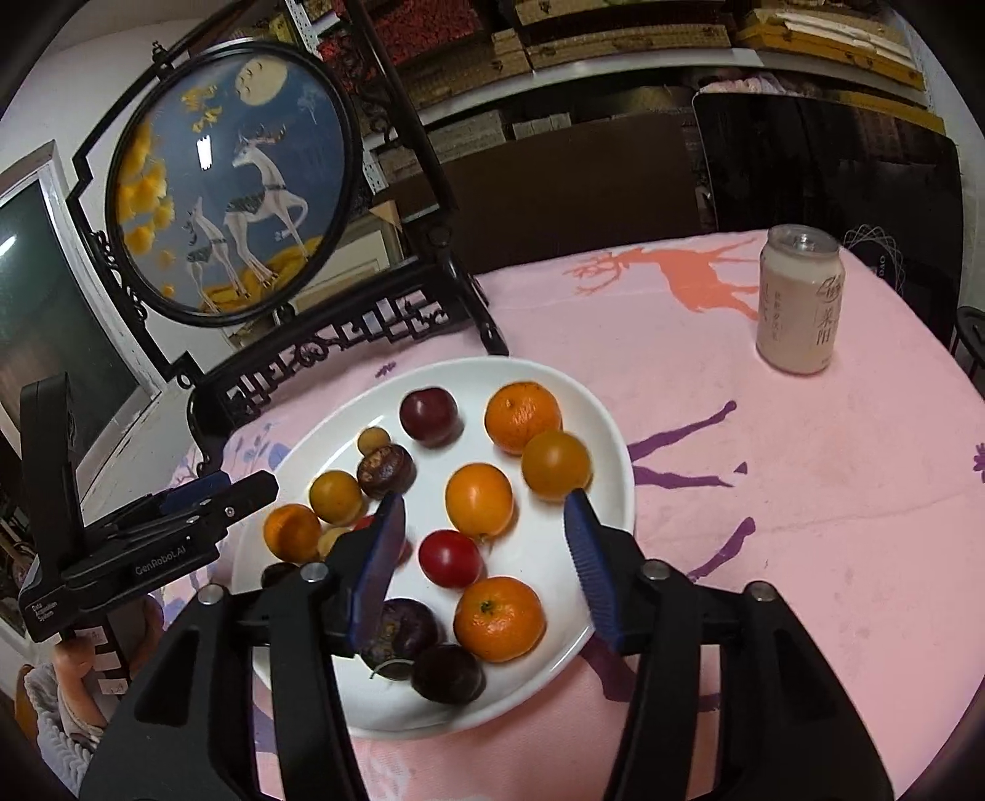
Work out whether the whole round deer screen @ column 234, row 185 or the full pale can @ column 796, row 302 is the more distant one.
the whole round deer screen
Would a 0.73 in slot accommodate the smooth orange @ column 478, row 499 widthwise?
no
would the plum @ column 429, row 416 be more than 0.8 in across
yes
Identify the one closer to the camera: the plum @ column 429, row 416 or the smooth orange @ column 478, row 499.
the smooth orange
